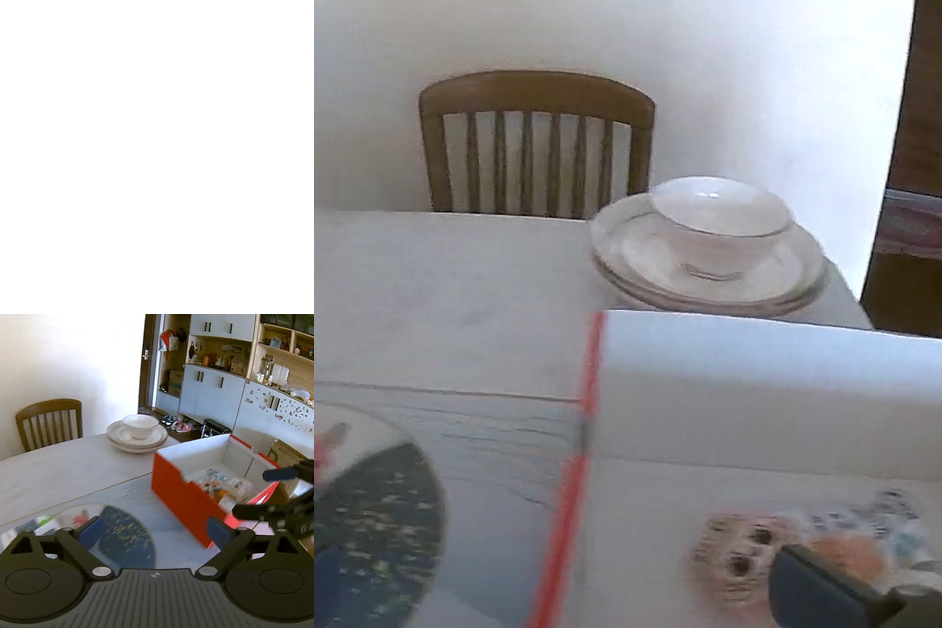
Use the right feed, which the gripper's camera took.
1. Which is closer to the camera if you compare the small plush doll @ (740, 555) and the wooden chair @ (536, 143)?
the small plush doll
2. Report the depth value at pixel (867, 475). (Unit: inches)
16.0 inches
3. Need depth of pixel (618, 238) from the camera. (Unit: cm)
58.2 centimetres
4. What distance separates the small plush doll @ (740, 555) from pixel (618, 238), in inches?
13.0 inches
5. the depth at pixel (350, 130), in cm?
130.6 centimetres
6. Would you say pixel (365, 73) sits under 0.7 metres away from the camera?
no
